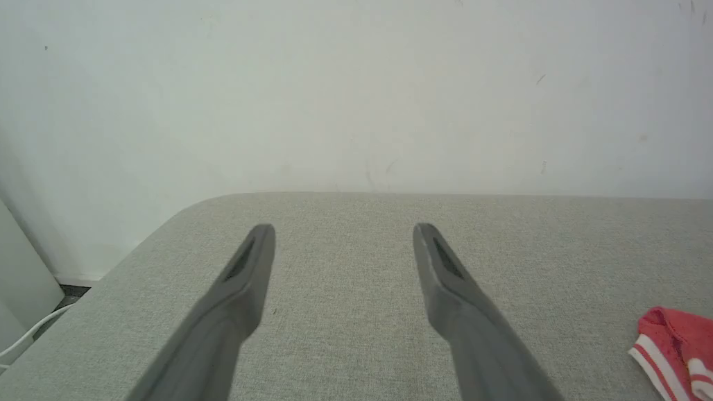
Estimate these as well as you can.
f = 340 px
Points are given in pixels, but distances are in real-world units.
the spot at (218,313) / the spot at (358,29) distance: 440 mm.
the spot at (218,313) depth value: 72 mm.
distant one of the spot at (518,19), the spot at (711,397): The spot at (518,19).
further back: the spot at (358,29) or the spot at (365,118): The spot at (365,118).
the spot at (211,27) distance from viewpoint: 459 mm.
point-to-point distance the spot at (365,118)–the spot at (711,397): 435 mm.
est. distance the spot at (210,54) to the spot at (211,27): 38 mm.
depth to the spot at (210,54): 479 mm.
